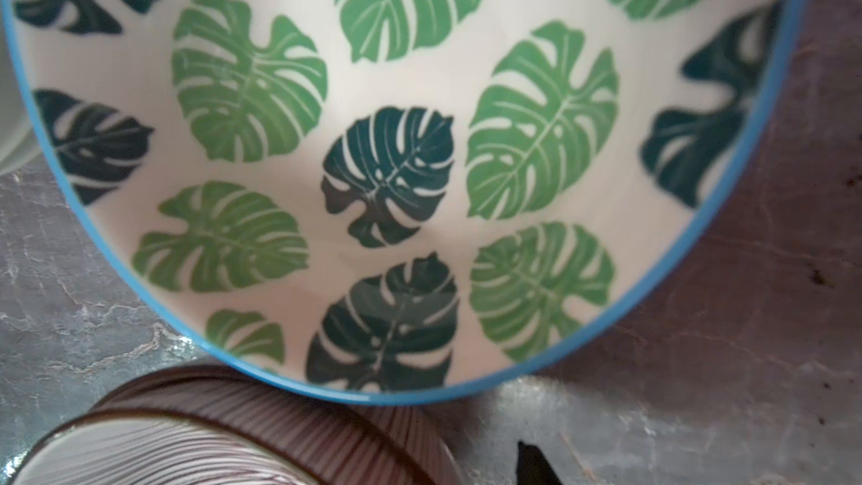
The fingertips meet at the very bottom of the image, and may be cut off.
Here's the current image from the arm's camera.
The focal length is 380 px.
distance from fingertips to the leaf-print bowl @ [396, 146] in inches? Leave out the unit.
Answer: 3.1
